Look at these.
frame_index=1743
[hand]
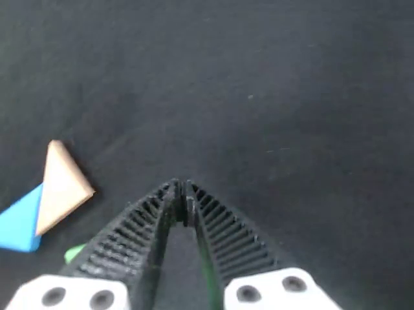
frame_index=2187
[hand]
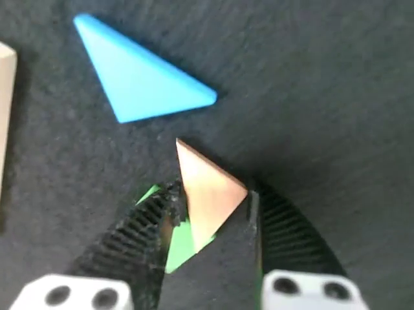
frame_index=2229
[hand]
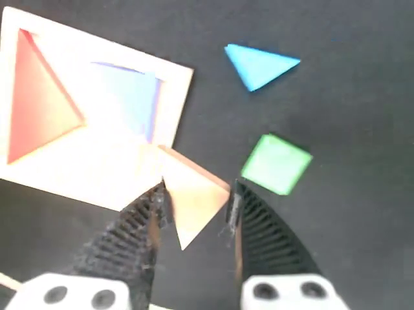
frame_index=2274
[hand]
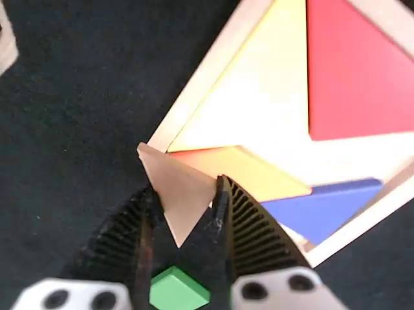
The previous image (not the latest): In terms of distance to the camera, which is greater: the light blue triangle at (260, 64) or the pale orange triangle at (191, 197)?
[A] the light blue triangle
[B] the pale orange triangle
A
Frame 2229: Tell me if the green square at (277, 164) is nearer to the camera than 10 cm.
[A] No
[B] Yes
A
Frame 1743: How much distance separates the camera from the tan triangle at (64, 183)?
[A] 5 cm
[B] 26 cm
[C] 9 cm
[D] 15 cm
D
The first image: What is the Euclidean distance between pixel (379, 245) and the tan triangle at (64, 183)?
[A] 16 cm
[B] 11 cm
A
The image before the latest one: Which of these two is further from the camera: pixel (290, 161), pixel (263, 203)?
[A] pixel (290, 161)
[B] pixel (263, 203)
A
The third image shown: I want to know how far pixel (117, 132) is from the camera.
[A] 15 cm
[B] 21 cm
B
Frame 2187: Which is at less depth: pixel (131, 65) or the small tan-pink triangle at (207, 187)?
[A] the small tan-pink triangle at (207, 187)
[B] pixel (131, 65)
B
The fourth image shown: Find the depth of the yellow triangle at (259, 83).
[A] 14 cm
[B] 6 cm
A
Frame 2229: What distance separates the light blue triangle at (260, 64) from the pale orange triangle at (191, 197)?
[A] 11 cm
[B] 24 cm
A
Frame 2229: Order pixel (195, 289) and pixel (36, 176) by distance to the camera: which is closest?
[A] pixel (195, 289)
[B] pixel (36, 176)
B
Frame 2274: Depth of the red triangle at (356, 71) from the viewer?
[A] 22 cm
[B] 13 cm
B
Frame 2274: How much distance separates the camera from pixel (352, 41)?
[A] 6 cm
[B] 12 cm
B
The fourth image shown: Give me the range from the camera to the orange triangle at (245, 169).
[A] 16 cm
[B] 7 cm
A
